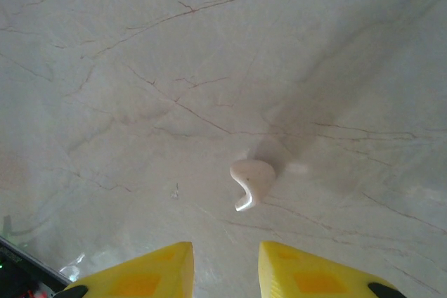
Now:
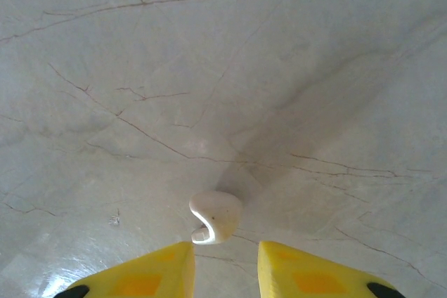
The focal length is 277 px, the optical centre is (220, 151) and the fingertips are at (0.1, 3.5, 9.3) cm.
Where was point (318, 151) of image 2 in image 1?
[338, 118]
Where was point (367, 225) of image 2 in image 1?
[394, 190]
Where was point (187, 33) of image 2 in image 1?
[225, 29]
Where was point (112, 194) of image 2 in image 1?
[172, 170]
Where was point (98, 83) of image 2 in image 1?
[161, 77]
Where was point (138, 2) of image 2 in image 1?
[189, 10]
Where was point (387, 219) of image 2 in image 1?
[413, 182]
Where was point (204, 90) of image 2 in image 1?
[239, 73]
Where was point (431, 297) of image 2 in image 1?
out of view
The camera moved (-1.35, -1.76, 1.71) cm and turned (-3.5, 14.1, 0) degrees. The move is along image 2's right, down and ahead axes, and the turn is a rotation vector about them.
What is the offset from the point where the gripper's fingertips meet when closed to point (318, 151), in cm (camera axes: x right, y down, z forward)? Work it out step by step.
Same point in image 1: (338, 118)
Lens distortion: small
Corrected for the turn = (338, 118) rotated by (3.5, -14.1, 0) degrees = (264, 104)
Disparity in x = 264 - 318 = -54 px
Pixels from centre = 264 - 220 = 44 px
Depth = (focal length * move right - pixels from centre * move ahead) / disparity = (277 * (-1.35) - 44 * 1.71) / (-54) = (-373.95 - 75.24) / (-54) = -449.19 / (-54) = 8.3 cm
Right of the camera = (x - centre x) * depth / focal length = (318 - 220) * 8.3 / 277 = 2.9 cm
Down from the camera = (y - centre y) * depth / focal length = (151 - 151) * 8.3 / 277 = 0.0 cm
From the fingertips = (right, down, depth) - fingertips = (2.9, 0.0, 8.3) - (0.1, 3.5, 9.3) = (2.8, -3.5, -1.0) cm
Between the fingers? no
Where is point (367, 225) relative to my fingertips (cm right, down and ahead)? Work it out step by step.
Same point in image 1: (394, 190)
Lens distortion: small
Corrected for the turn = (394, 190) rotated by (3.5, -14.1, 0) degrees = (309, 169)
Disparity in x = 309 - 367 = -58 px
Pixels from centre = 309 - 220 = 89 px
Depth = (focal length * move right - pixels from centre * move ahead) / disparity = (277 * (-1.35) - 89 * 1.71) / (-58) = (-373.95 - 152.19) / (-58) = -526.14 / (-58) = 9.1 cm
Right of the camera = (x - centre x) * depth / focal length = (367 - 220) * 9.1 / 277 = 4.8 cm
Down from the camera = (y - centre y) * depth / focal length = (225 - 151) * 9.1 / 277 = 2.4 cm
From the fingertips = (right, down, depth) - fingertips = (4.8, 2.4, 9.1) - (0.1, 3.5, 9.3) = (4.7, -1.1, -0.2) cm
Between the fingers? maybe
